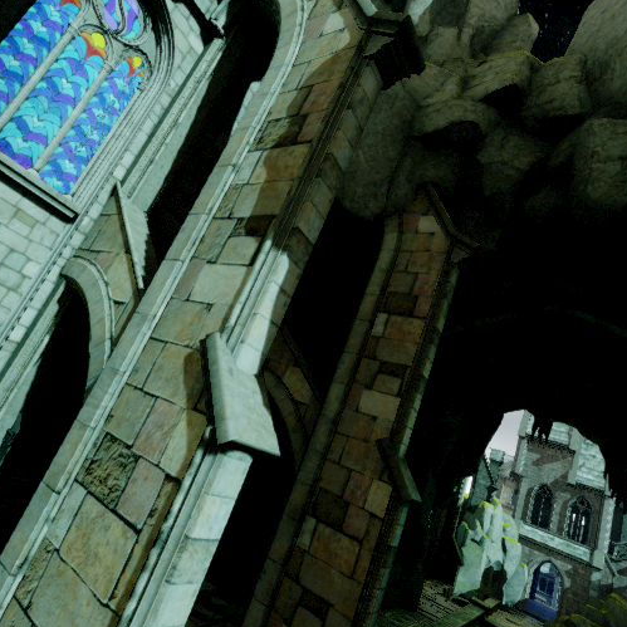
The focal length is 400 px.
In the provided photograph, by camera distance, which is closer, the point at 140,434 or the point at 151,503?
the point at 151,503

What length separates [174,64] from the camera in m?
9.49

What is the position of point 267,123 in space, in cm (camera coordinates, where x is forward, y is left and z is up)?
(673, 78, 316)

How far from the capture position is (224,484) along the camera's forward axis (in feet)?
13.9

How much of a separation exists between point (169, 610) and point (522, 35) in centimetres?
1903

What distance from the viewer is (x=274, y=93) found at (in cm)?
693

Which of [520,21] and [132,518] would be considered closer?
[132,518]

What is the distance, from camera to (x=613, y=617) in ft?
105

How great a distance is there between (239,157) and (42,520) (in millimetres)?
5728

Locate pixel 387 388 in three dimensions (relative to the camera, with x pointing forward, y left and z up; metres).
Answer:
(9.82, -1.81, -1.84)

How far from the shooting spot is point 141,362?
17.9 feet

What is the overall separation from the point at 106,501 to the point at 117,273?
12.8 feet

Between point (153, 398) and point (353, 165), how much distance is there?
9751 millimetres

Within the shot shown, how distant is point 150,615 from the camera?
3.78 metres

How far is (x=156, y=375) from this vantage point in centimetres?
517

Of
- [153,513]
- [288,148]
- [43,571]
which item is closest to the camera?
[153,513]

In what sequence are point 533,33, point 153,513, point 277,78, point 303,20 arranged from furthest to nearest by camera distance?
point 533,33, point 303,20, point 277,78, point 153,513

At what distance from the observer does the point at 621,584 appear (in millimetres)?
35833

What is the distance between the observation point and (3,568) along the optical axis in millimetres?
4817

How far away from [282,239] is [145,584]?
4.05 meters

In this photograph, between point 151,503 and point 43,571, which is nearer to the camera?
point 151,503

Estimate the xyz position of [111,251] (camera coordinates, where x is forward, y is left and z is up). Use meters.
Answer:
(7.54, 3.80, 1.15)

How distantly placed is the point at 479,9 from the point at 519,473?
42.6 metres
